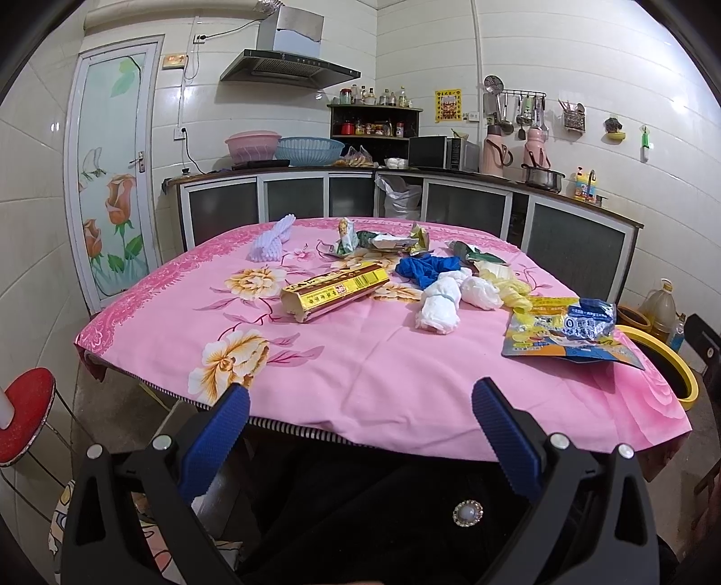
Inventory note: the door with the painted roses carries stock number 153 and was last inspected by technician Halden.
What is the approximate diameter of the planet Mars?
Approximately 6,780 kilometres.
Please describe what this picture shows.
The picture shows a white-tiled kitchen with a cloth-covered table holding assorted packaging and crumpled bags, a curved counter along the walls behind it, and two dark gripper fingers in the foreground.
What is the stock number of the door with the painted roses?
153.
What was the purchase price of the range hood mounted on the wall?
The price of the range hood cannot be determined from the photo.
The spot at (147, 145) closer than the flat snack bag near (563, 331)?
No
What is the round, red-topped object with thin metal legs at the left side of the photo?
A stool.
